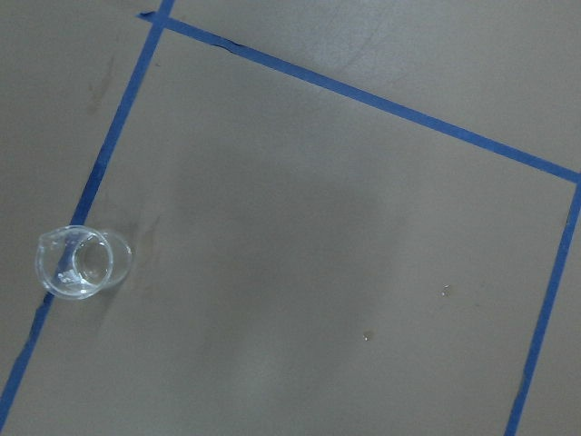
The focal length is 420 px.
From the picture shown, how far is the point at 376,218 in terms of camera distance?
1.189 ft

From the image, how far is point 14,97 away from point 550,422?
0.532m

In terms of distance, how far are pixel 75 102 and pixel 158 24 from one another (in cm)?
9.4

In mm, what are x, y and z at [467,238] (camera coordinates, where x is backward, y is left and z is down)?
(-369, -155, 19)

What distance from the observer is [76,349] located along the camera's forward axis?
0.333m

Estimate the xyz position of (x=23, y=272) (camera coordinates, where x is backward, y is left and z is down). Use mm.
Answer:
(-332, 213, 44)

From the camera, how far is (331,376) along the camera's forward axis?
35.1 cm

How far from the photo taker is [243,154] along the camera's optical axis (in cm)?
35.5

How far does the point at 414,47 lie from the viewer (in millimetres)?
374

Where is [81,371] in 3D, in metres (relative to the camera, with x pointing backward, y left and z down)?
(-0.332, 0.167, 0.123)

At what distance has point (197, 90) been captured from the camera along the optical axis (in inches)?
13.93

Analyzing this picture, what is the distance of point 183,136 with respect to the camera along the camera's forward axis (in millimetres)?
350

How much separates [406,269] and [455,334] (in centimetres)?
7.1

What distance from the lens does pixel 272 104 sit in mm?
359

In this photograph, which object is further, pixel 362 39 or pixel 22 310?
pixel 362 39

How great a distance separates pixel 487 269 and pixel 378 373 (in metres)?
0.132

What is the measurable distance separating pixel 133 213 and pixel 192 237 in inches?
2.02

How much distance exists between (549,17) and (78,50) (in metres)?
0.421

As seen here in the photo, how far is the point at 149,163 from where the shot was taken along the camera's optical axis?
346 mm
